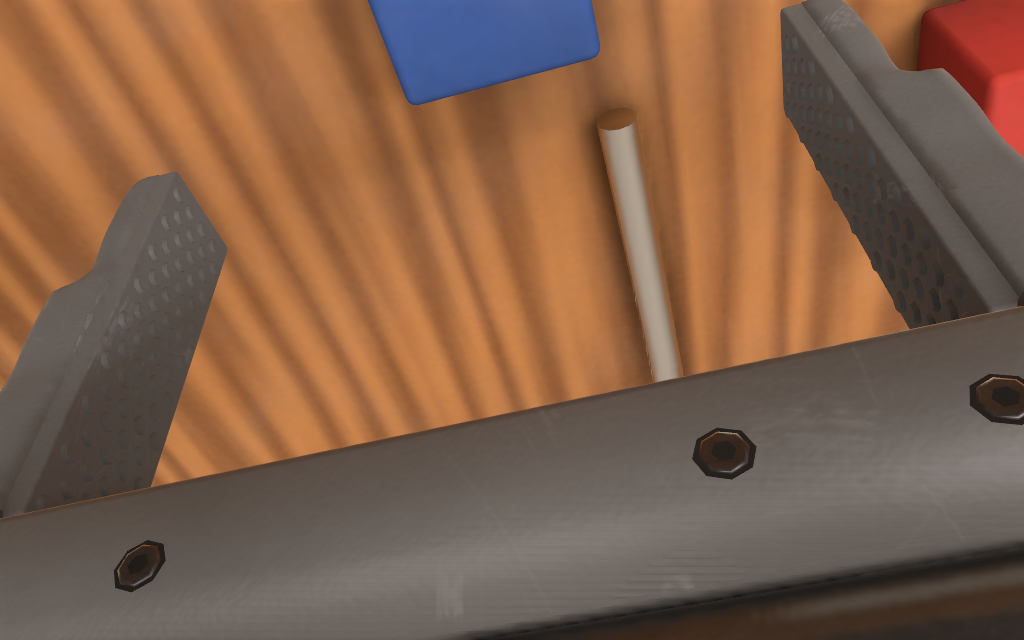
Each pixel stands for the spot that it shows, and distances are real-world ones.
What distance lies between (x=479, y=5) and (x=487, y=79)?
0.021m

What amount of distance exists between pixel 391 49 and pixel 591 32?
5.3cm

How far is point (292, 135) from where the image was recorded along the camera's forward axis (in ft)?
0.941

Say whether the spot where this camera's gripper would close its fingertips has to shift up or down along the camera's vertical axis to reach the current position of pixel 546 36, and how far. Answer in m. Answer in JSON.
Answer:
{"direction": "up", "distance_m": 0.042}

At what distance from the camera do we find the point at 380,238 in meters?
0.320

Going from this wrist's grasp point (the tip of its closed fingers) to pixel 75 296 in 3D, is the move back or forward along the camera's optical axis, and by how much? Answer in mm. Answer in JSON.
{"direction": "back", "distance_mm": 23}

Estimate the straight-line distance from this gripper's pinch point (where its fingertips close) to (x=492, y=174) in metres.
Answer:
0.153

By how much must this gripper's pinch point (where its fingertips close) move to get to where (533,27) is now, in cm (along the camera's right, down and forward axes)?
(1.2, -4.4, 6.4)

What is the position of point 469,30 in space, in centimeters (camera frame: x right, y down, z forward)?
(-1.1, -7.6, 21.4)

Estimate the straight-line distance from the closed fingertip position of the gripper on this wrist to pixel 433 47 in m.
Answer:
0.078

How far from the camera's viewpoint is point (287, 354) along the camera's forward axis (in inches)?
14.26

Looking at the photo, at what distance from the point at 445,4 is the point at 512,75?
26 millimetres

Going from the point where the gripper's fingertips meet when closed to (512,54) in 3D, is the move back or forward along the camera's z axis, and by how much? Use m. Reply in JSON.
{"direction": "forward", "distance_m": 0.069}

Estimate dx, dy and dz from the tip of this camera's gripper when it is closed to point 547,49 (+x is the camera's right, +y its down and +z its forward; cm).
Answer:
(1.6, -3.9, 6.8)

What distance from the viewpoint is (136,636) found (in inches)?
2.58

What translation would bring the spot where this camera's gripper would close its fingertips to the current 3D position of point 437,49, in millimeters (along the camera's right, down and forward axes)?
(-13, -39, 67)

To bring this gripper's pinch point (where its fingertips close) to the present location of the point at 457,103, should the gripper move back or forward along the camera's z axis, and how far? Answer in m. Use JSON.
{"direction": "forward", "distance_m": 0.131}

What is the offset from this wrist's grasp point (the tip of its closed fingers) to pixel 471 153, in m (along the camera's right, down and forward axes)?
(-0.008, -0.027, 0.145)

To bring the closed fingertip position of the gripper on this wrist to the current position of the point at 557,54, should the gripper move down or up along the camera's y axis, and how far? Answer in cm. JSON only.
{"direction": "up", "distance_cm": 3.8}

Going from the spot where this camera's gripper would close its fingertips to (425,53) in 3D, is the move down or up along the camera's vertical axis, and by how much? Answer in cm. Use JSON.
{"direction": "up", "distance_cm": 3.8}
